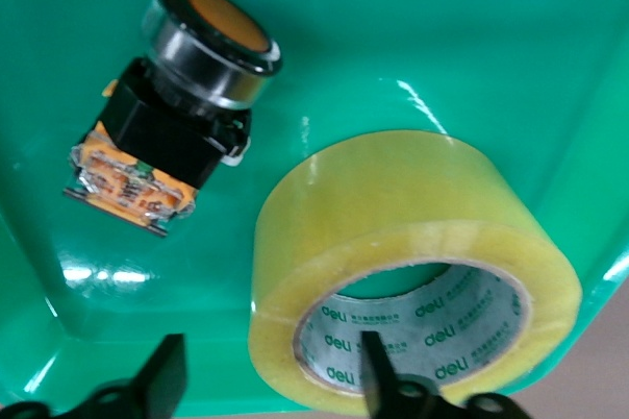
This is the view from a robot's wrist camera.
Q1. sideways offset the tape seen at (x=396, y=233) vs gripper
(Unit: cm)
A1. right: 3.6 cm

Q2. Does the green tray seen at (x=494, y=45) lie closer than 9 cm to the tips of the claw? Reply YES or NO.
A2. NO

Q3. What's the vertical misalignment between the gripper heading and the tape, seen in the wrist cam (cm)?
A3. up: 5.7 cm

